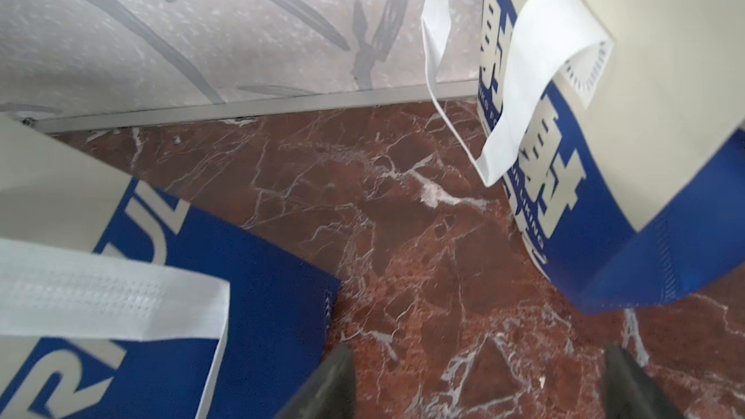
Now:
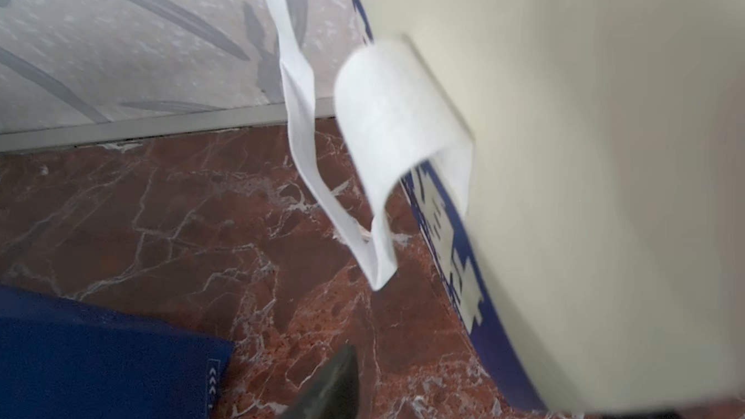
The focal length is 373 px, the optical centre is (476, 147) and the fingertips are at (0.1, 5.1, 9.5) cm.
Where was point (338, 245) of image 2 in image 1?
[425, 207]
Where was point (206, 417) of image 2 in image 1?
[324, 335]
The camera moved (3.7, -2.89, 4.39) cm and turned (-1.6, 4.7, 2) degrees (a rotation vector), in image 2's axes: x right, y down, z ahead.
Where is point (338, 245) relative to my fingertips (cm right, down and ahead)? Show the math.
In image 1: (425, 207)
Lens distortion: small
Corrected for the turn = (425, 207) rotated by (1.6, -4.7, -2) degrees = (396, 199)
Parallax in x = 396 - 338 = 58 px
Pixels from centre = 396 - 476 = -80 px
Depth = (focal length * move right - pixels from centre * move ahead) / parallax = (373 * 3.7 - (-80) * 4.39) / 58 = (1380.1 - (-351.2)) / 58 = 1731.3 / 58 = 29.8 cm
Right of the camera ≈ -11.0 cm
Down from the camera ≈ 7.3 cm
From the fingertips = (right, down, depth) - fingertips = (-11.0, 7.3, 29.8) - (0.1, 5.1, 9.5) = (-11.1, 2.2, 20.3) cm
Between the fingers? no
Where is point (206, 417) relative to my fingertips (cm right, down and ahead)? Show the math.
In image 1: (324, 335)
Lens distortion: small
Corrected for the turn = (324, 335) rotated by (1.6, -4.7, -2) degrees = (296, 335)
Parallax in x = 296 - 206 = 90 px
Pixels from centre = 296 - 476 = -180 px
Depth = (focal length * move right - pixels from centre * move ahead) / parallax = (373 * 3.7 - (-180) * 4.39) / 90 = (1380.1 - (-790.2)) / 90 = 2170.3 / 90 = 24.1 cm
Right of the camera ≈ -17.5 cm
Down from the camera ≈ 16.3 cm
From the fingertips = (right, down, depth) - fingertips = (-17.5, 16.3, 24.1) - (0.1, 5.1, 9.5) = (-17.6, 11.2, 14.6) cm
Between the fingers? no
